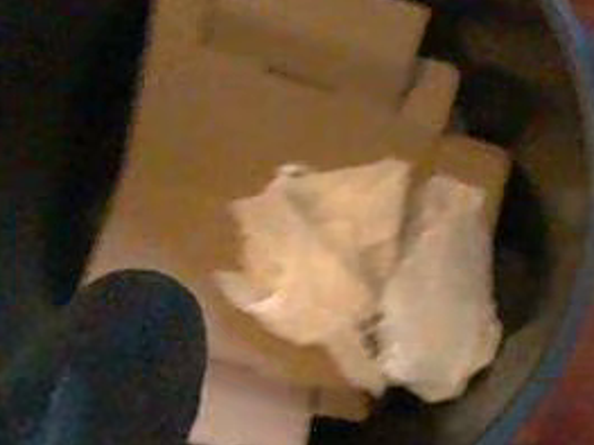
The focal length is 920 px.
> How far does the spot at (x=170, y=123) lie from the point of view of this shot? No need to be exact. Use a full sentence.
The camera sees the spot at (x=170, y=123) at a depth of 523 mm.
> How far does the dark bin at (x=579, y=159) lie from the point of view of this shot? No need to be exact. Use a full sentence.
The camera sees the dark bin at (x=579, y=159) at a depth of 355 mm.
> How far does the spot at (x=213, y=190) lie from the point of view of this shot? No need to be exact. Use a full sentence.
The camera sees the spot at (x=213, y=190) at a depth of 518 mm.
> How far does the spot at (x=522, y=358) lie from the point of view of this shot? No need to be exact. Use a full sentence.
The camera sees the spot at (x=522, y=358) at a depth of 366 mm.
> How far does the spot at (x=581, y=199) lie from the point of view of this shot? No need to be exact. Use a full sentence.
The camera sees the spot at (x=581, y=199) at a depth of 353 mm.
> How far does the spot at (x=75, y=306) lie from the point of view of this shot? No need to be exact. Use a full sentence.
The camera sees the spot at (x=75, y=306) at a depth of 92 mm.
